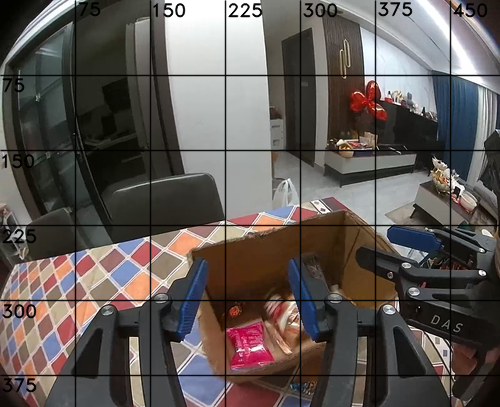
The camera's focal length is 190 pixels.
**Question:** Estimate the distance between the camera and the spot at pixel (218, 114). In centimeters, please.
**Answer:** 103.7 cm

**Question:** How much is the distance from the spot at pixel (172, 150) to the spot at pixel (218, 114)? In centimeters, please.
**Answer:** 35.2 cm

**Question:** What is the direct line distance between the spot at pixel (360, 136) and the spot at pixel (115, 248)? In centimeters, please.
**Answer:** 270.5 cm

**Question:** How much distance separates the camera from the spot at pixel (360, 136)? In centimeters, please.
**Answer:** 207.0 cm

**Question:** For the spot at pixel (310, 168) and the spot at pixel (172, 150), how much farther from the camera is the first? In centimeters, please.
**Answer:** 156.6 cm

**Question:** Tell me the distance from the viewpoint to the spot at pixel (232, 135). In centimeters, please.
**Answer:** 112.9 cm

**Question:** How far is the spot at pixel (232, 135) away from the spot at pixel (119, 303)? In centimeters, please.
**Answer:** 108.1 cm

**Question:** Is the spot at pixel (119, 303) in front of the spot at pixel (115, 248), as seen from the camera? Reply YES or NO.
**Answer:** YES

